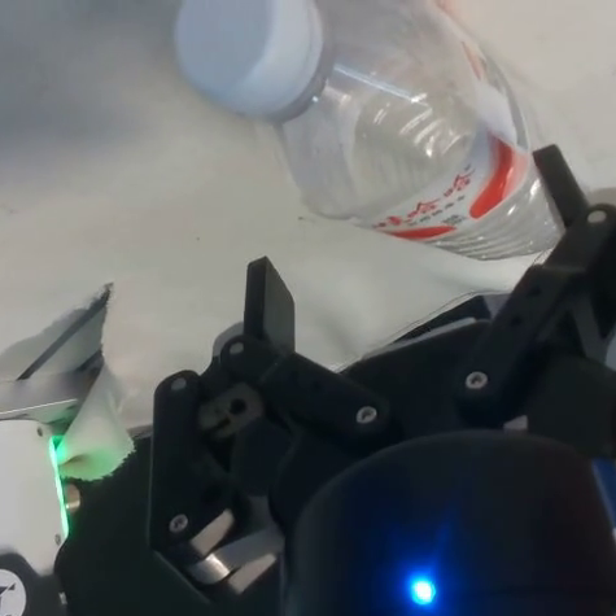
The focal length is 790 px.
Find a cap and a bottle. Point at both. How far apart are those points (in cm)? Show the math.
Cap: at (249, 52), depth: about 17.2 cm
Bottle: at (400, 129), depth: about 20.5 cm
Difference in the image plane: about 3.7 cm
Depth difference = 20.5 - 17.2 = 3.3 cm
Total distance = sqrt(difference in the image plane^2 + depth difference^2) = sqrt(3.7^2 + 3.3^2) = 5.0 cm
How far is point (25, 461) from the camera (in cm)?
54.5
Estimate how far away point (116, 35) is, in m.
0.22
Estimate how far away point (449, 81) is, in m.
0.21
